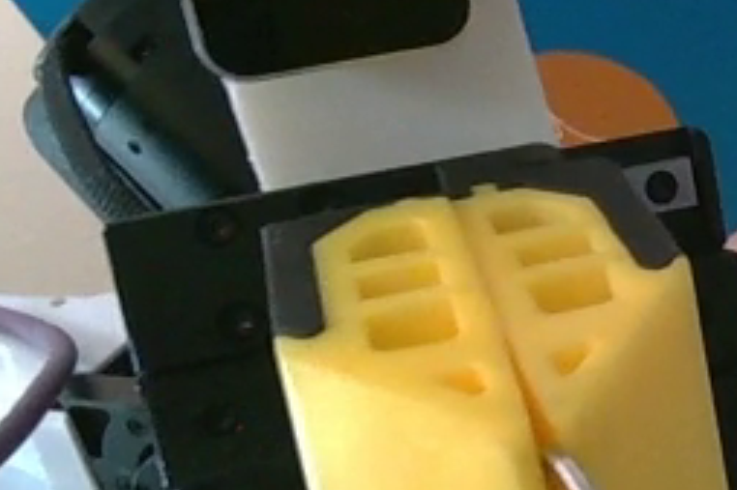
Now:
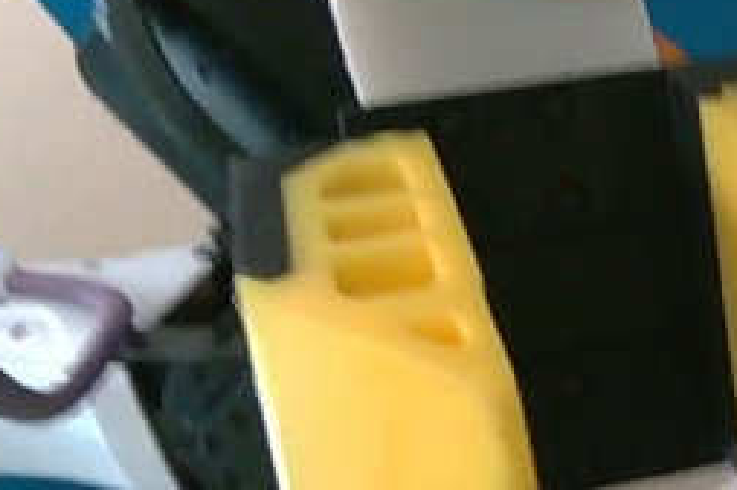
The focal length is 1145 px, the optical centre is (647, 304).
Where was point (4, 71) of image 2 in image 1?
[0, 99]
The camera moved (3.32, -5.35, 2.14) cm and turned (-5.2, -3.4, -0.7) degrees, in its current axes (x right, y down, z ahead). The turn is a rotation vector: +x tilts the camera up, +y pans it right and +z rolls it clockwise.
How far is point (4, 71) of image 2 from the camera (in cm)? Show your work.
Match in image 1: (0, 99)
Lens distortion: small
With the camera's turn undone = (0, 99) rotated by (5.2, 3.4, 0.7) degrees = (78, -10)
Parallax in y = -10 - 71 = -81 px
Pixels from centre = -10 - 304 = -314 px
Depth = (focal length * move down - pixels from centre * move ahead) / parallax = (1145 * (-5.35) - (-314) * 2.14) / (-81) = (-6125.75 - (-671.96)) / (-81) = -5453.79 / (-81) = 67.3 cm
